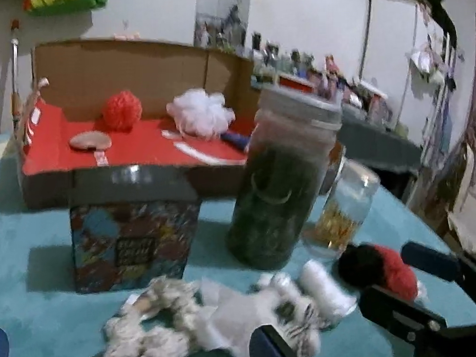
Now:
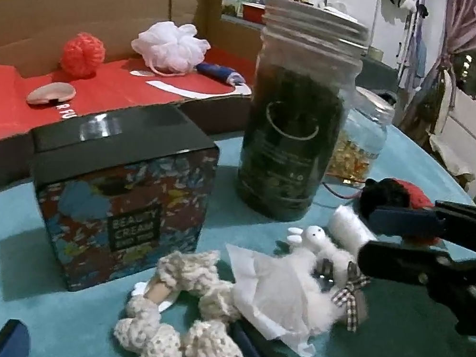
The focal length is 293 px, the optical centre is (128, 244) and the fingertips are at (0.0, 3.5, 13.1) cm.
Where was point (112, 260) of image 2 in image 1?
[115, 273]
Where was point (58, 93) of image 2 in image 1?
[97, 142]
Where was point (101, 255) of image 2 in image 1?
[107, 268]
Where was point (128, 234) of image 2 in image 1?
[129, 254]
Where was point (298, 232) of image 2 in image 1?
[268, 277]
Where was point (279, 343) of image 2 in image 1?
[226, 355]
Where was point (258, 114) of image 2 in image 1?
[246, 181]
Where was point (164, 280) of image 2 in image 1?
[149, 295]
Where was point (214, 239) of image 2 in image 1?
[198, 273]
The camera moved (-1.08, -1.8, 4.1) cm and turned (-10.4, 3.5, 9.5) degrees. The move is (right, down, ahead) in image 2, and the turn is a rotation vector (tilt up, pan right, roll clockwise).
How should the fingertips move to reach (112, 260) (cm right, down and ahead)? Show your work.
Same point in image 1: (115, 273)
Lens distortion: small
With the camera's turn undone = (115, 273) rotated by (10.4, -3.5, -9.5) degrees = (98, 223)
Disparity in y = 223 - 260 = -37 px
Pixels from centre = 223 - 244 = -21 px
Depth = (focal length * move down - pixels from centre * move ahead) / disparity = (293 * (-1.8) - (-21) * 4.1) / (-37) = (-527.4 - (-86.1)) / (-37) = -441.3 / (-37) = 11.9 cm
Right of the camera = (x - centre x) * depth / focal length = (112 - 128) * 11.9 / 293 = -0.6 cm
Down from the camera = (y - centre y) * depth / focal length = (260 - 244) * 11.9 / 293 = 0.6 cm
From the fingertips = (right, down, depth) - fingertips = (-0.6, 0.6, 11.9) - (0.0, 3.5, 13.1) = (-0.6, -2.9, -1.2) cm
Would the fingertips close on that exact spot? no
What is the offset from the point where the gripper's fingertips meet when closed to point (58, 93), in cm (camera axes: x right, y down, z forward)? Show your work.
Same point in image 1: (97, 142)
Lens distortion: too large to triangulate
Depth: about 26.2 cm
Right of the camera: about -7.0 cm
Down from the camera: about -15.1 cm
From the fingertips = (right, down, depth) - fingertips = (-7.0, -15.1, 26.2) - (0.0, 3.5, 13.1) = (-7.0, -18.6, 13.1) cm
Would the fingertips close on that exact spot? no
